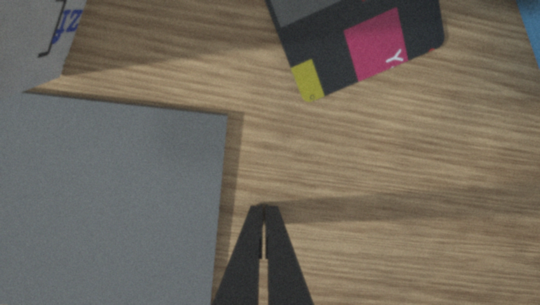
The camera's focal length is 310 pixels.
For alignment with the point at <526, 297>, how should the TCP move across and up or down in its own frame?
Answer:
0.146 meters to the right, 0.065 meters down
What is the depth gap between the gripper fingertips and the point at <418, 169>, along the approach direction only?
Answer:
0.005 meters
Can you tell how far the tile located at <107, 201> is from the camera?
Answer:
0.126 meters
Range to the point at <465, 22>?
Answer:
0.110 meters
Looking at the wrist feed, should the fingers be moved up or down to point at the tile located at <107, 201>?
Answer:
up
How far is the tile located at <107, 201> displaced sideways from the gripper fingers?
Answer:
0.063 meters to the left
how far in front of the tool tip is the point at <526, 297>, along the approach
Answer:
0.008 meters
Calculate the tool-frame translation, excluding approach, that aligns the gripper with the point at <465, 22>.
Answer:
0.071 meters to the right, 0.078 meters up
